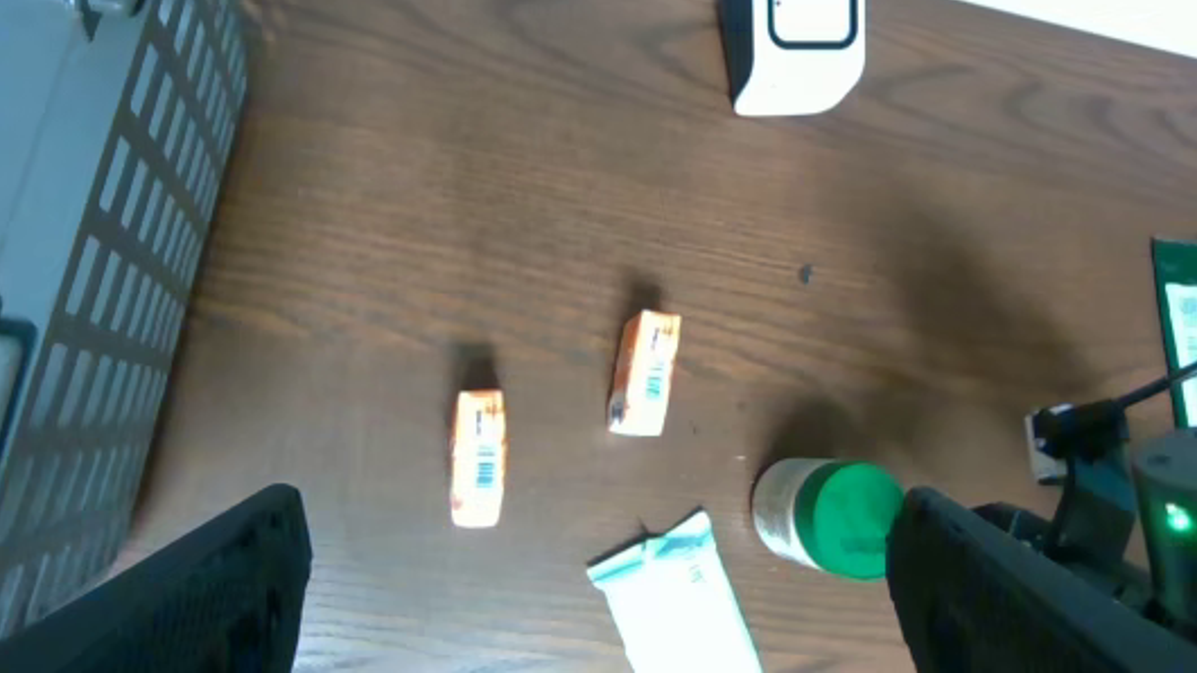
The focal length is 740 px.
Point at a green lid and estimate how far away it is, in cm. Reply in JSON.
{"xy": [850, 495], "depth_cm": 42.8}
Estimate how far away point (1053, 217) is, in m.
0.616
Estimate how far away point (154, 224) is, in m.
0.308
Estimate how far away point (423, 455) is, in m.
0.456
